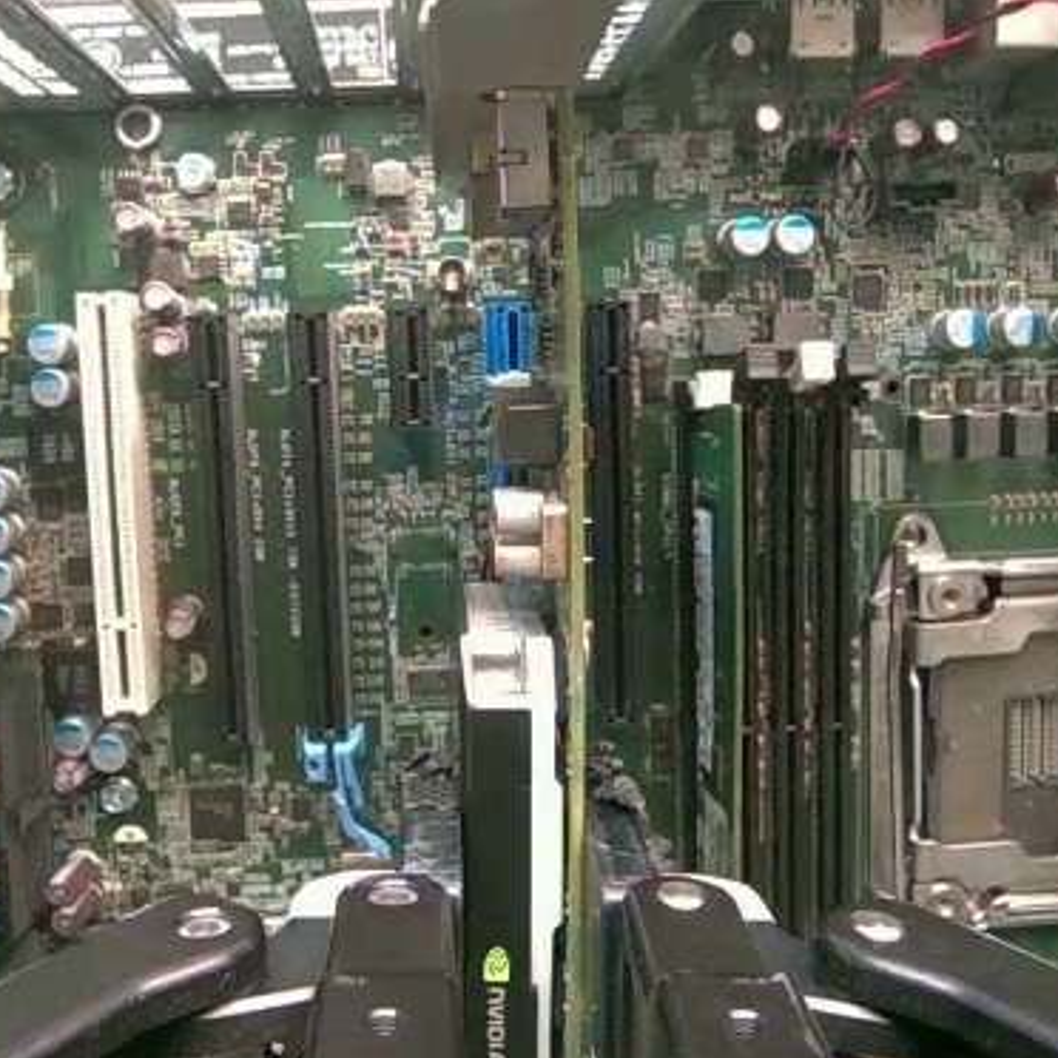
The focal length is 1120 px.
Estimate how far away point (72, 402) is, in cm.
23.2
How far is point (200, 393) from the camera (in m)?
0.23
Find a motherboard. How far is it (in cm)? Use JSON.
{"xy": [914, 365], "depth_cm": 24.1}
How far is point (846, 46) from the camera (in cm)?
21.9
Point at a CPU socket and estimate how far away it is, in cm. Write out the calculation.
Pixel: (1036, 692)
Edges: (1032, 921), (1036, 554)
Size in the image = sqrt((1036 - 1032)**2 + (921 - 554)**2) = 367 px
Real size ~ 8.3 cm
Depth = focal length * real size / size in the image = 1120 * 8.3 / 367 = 25.3 cm
